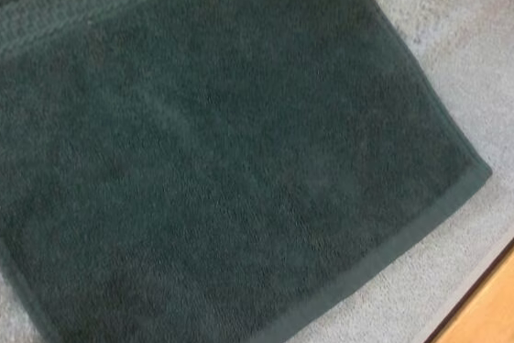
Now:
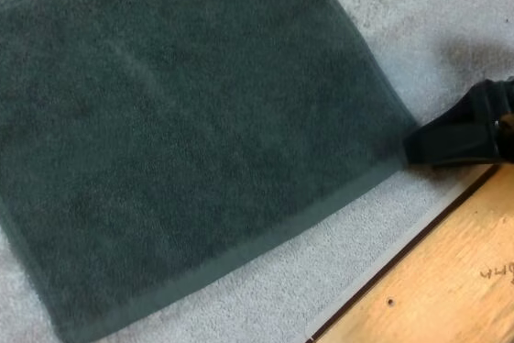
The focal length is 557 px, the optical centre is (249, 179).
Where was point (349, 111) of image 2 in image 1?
[402, 144]
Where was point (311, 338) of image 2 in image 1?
out of view
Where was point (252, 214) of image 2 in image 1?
[303, 274]
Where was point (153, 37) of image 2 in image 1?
[184, 75]
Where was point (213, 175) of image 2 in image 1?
[259, 233]
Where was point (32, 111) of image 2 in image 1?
[54, 176]
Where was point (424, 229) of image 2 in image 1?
[487, 273]
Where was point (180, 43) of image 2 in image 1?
[213, 80]
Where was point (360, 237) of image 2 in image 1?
[420, 288]
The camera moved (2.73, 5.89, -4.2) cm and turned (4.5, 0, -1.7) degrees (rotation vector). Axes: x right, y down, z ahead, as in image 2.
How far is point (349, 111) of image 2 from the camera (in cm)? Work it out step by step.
In image 1: (402, 144)
Lens distortion: small
Corrected for the turn = (402, 144) rotated by (-4.5, 0, 1.7) degrees = (402, 192)
Parallax in y = 192 − 111 = 81 px
Pixels from centre = 192 − 179 = 13 px
Depth = (focal length × move down − pixels from centre × move ahead) / parallax = (557 × 5.89 − 13 × (-4.2)) / 81 = (3280.73 − (-54.6)) / 81 = 3335.33 / 81 = 41.2 cm
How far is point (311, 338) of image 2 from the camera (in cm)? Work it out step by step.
In image 1: out of view, so can't triangulate
Estimated depth ≈ 35.9 cm
